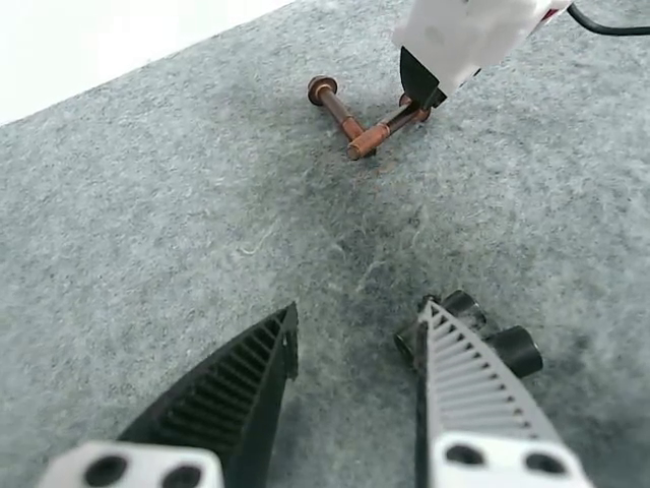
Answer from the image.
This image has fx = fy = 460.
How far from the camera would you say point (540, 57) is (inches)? I'd say 11.4 inches.
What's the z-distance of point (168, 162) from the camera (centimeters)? I'd estimate 30.4 centimeters.
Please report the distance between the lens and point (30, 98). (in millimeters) Estimated at 376 millimeters.
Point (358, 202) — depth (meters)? 0.247 meters, roughly.
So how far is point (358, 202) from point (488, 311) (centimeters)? Around 8.9 centimeters, point to point.
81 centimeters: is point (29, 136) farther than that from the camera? No.
